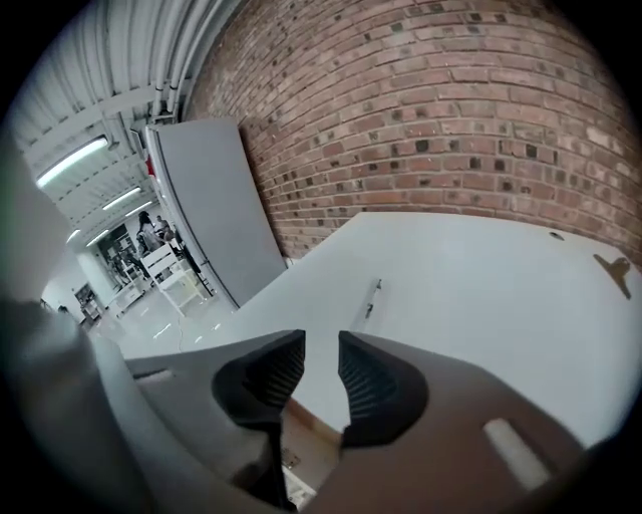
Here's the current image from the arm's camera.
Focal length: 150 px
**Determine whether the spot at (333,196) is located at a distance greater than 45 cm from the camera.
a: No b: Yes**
b

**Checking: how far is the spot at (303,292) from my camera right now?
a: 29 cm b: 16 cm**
a

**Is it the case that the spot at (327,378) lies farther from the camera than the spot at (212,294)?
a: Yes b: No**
b

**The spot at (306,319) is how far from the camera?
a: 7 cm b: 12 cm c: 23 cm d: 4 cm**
c

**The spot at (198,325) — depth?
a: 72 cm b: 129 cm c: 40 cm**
b

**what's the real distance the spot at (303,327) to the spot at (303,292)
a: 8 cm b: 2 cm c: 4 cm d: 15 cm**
a

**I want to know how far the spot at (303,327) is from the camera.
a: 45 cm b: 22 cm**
b

